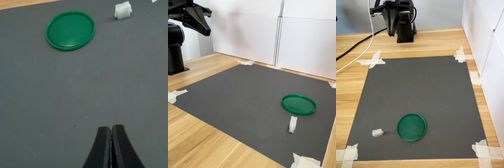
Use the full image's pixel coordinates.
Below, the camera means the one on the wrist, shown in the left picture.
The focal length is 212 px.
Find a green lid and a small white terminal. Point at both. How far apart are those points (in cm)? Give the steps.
Green lid: pixel (70, 30), depth: about 37.9 cm
Small white terminal: pixel (123, 11), depth: about 37.1 cm
Offset in the image plane: about 9.8 cm
Depth offset = 37.9 - 37.1 = 0.8 cm
Straight-line distance = sqrt(offset in the image plane^2 + depth offset^2) = sqrt(9.8^2 + 0.8^2) = 9.8 cm
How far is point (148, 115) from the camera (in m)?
0.29
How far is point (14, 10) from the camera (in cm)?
42.4
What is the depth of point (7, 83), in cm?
34.0
